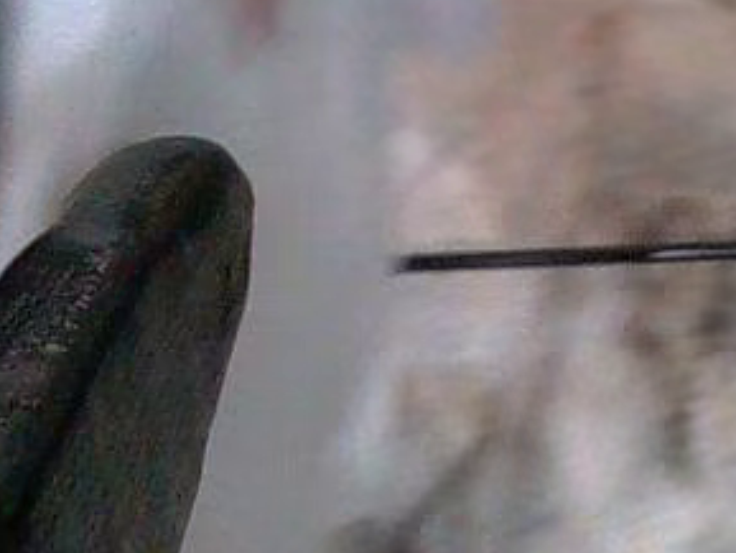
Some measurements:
lens-to-point at [653, 500] distance (cm): 83.7
the point at [620, 439] distance from viewpoint (cm): 86.7
the point at [653, 462] depth value (cm): 85.4
the point at [439, 424] depth estimate (cm): 88.7
depth at the point at [564, 368] (cm): 90.5
distance camera to the point at [592, 393] (cm): 89.1
the point at [653, 294] range from camera (cm): 94.1
